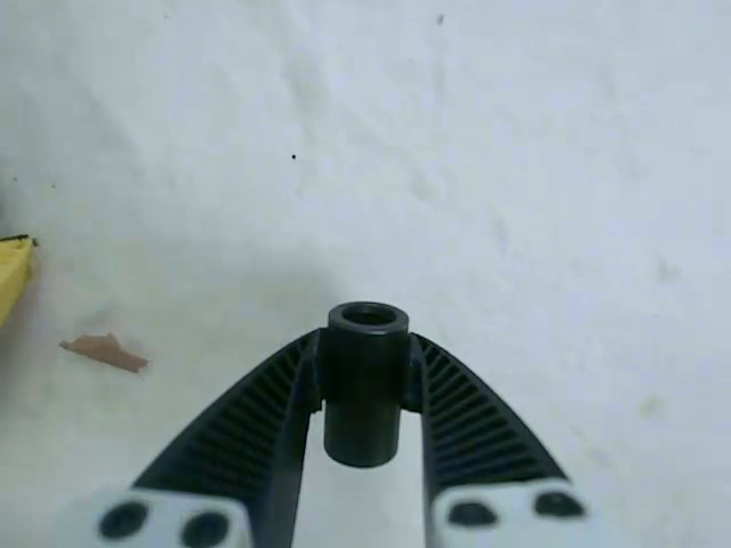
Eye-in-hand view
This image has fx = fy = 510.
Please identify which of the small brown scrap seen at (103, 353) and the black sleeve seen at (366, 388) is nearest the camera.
The black sleeve
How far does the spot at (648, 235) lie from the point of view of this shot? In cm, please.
About 16.4 centimeters
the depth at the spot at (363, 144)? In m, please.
About 0.152 meters
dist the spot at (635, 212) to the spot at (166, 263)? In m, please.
About 0.145 meters
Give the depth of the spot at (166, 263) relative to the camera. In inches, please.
About 6.1 inches
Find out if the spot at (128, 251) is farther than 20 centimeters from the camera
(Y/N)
N
